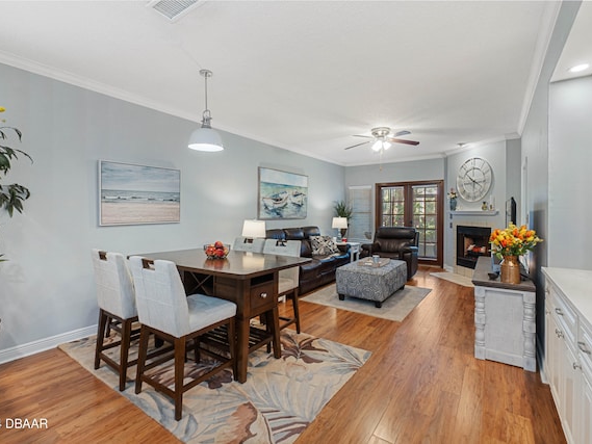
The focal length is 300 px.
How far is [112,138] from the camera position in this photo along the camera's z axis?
329cm

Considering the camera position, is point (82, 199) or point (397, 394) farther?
point (82, 199)

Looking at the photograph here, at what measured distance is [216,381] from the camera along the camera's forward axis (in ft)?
7.60

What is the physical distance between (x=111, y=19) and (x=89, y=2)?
0.17m

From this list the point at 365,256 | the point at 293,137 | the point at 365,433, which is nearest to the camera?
the point at 365,433

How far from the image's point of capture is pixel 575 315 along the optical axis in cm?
138

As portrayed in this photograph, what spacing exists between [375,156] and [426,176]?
1.29 metres

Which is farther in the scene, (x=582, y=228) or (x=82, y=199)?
(x=82, y=199)

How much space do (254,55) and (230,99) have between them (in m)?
1.09

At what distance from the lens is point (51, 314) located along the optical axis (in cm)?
290

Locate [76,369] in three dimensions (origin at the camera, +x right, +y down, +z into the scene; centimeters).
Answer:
(-182, 122, 249)

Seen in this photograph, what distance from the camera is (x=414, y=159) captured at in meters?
7.24

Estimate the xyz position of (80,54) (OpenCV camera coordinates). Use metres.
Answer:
(-1.86, -1.44, 2.59)

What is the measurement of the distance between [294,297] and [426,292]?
2704 millimetres

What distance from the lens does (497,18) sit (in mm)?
2084

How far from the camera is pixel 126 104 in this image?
341 centimetres

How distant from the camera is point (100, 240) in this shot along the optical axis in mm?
3219

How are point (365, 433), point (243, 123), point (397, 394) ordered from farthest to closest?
1. point (243, 123)
2. point (397, 394)
3. point (365, 433)

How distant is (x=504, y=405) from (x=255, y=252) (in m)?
2.55

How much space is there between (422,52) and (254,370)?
3000 millimetres

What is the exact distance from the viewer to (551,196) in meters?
2.12

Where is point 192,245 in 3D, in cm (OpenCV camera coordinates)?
(-143, 33, 417)
